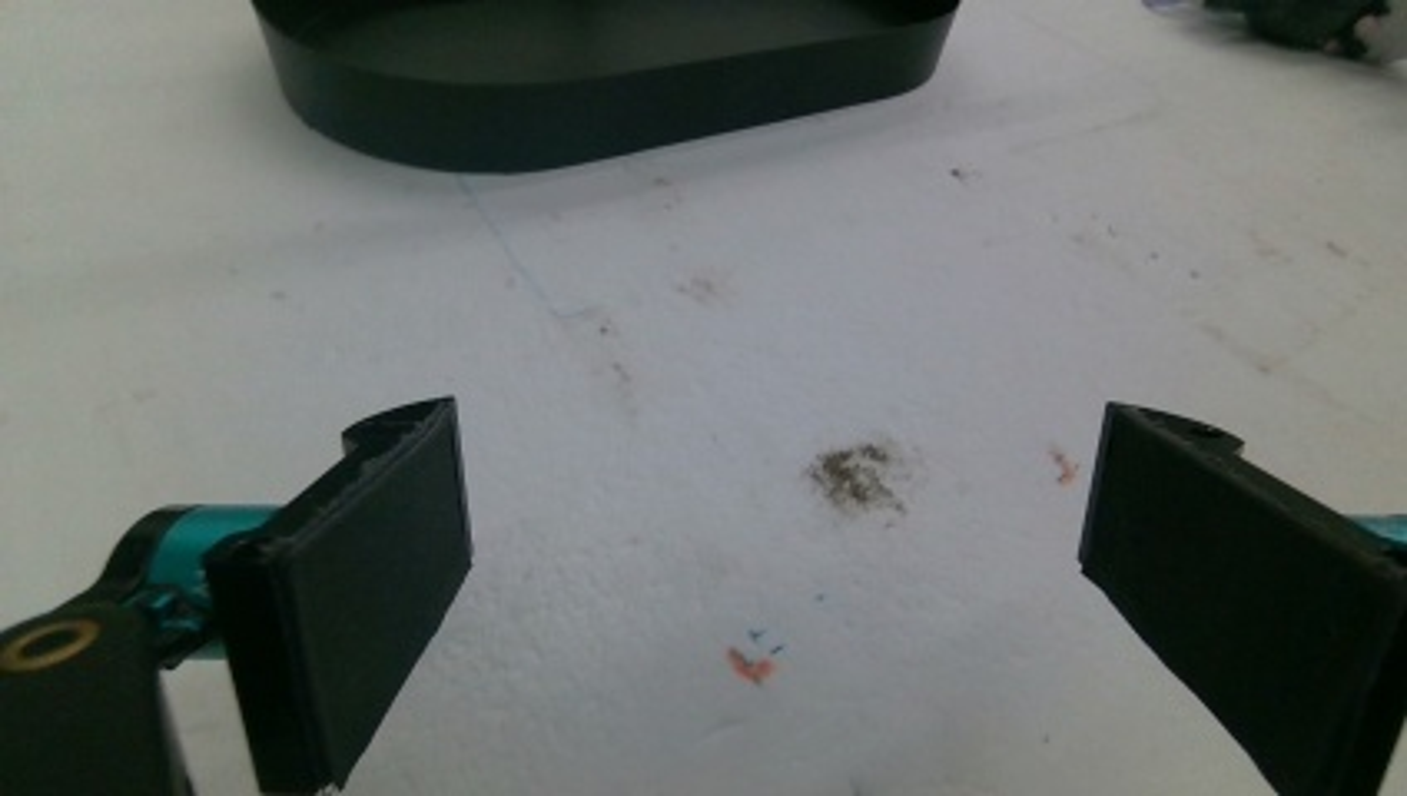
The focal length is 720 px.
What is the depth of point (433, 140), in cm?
22.6
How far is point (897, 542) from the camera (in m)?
0.163
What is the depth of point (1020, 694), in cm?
14.3
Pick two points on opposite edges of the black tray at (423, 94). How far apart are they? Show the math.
Physical size ≈ 24.3 cm
Edge pixels: (283, 86), (914, 86)
Size in the image = 914 − 283 = 631 px
